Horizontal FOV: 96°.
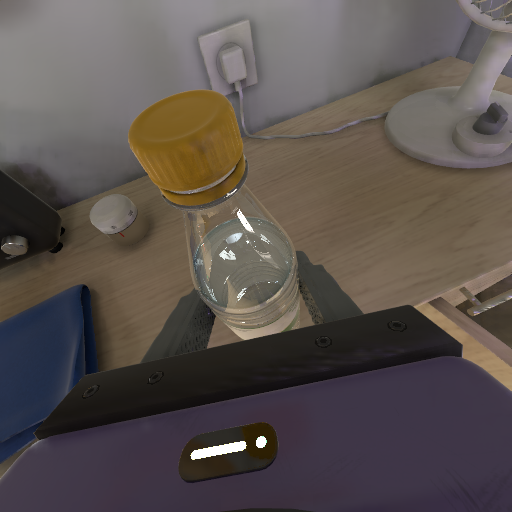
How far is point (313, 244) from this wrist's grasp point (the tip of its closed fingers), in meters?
0.15

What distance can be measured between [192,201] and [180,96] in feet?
0.10

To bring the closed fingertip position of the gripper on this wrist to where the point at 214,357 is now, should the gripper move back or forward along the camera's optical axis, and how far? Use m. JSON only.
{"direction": "back", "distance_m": 0.115}

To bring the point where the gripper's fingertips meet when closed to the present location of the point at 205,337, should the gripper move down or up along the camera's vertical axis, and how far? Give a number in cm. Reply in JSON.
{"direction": "down", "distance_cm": 3.2}

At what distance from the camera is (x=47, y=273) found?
366 mm

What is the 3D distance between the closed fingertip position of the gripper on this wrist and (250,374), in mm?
126

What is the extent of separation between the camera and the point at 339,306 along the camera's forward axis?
0.315 ft

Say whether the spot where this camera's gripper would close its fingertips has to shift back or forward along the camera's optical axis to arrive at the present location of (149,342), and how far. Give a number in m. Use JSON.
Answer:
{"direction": "forward", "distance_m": 0.093}

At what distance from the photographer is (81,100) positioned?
1.149 feet

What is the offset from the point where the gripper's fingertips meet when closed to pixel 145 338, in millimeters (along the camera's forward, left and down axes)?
(96, 135, 86)

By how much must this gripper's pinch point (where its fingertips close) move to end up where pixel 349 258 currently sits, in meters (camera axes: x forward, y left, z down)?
(0.105, -0.120, -0.013)

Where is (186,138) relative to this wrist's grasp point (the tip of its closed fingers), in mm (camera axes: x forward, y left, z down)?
(-129, 16, -45)

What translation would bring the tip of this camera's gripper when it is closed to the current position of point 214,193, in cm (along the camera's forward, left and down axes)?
(-11.7, 1.1, -3.5)

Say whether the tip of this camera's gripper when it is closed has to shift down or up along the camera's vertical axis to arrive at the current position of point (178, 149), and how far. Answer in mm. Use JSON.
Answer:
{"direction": "up", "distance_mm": 42}

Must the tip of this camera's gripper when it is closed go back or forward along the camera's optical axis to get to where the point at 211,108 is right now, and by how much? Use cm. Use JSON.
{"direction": "back", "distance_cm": 12.3}

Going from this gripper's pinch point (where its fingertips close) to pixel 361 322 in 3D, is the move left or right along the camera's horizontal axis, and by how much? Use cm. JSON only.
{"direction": "right", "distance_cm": 3.3}

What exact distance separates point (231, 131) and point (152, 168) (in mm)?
24

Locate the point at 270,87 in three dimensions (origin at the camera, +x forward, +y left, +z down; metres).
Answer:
(0.432, -0.027, -0.319)

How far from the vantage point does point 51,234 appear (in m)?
0.36

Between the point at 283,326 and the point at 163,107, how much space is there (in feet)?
0.44
